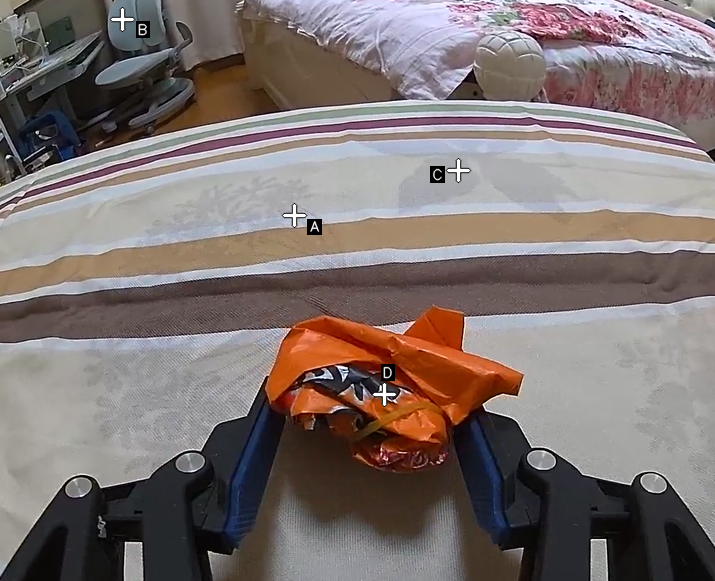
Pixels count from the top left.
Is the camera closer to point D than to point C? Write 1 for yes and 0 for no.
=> 1
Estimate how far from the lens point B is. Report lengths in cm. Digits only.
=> 149.7
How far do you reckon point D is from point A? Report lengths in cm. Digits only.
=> 12.2
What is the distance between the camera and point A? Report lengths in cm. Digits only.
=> 19.0
